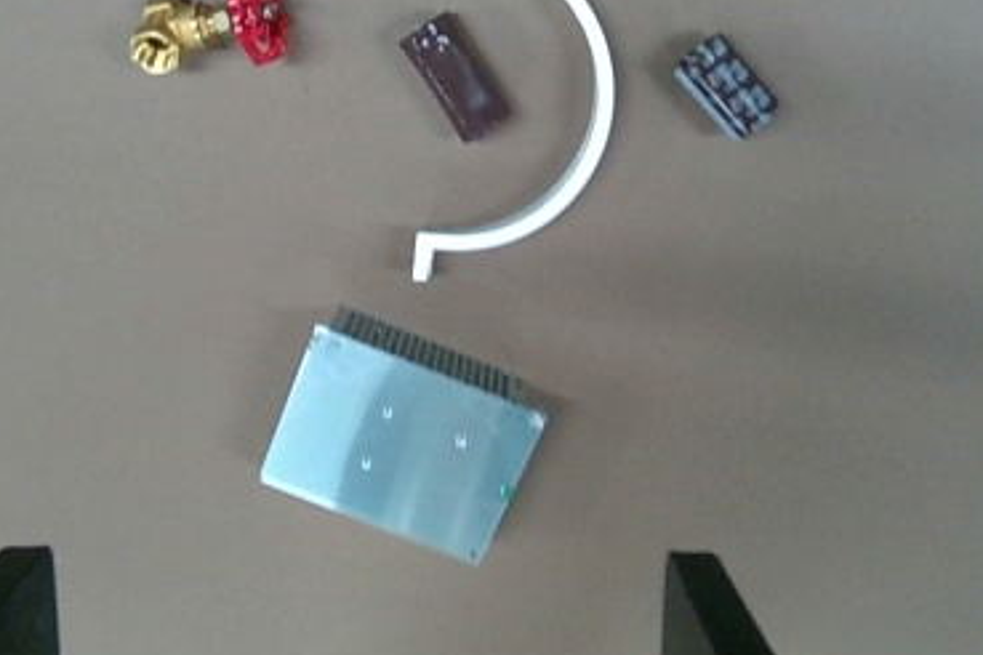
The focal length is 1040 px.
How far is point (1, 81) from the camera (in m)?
0.556
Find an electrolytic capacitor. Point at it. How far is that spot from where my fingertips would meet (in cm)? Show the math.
Where the fingertips would meet: at (359, 606), depth: about 16.4 cm
Electrolytic capacitor: at (454, 75), depth: about 51.6 cm
Ahead = object depth - fingertip depth = 51.6 - 16.4 = 35.2 cm
Right of the fingertips: about 2.5 cm
Down from the fingertips: about -13.2 cm
Distance = sqrt(ahead^2 + right^2 + down^2) = sqrt(35.2^2 + 2.5^2 + (-13.2)^2) = 37.7 cm
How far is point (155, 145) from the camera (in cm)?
55.8
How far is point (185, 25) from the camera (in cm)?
51.0
